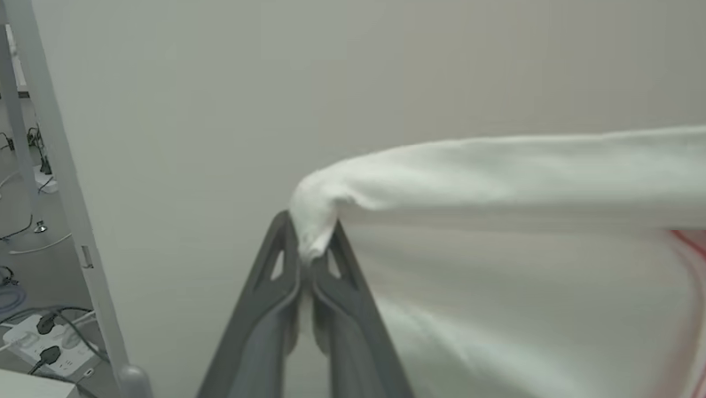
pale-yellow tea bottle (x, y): Not in frame
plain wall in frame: True
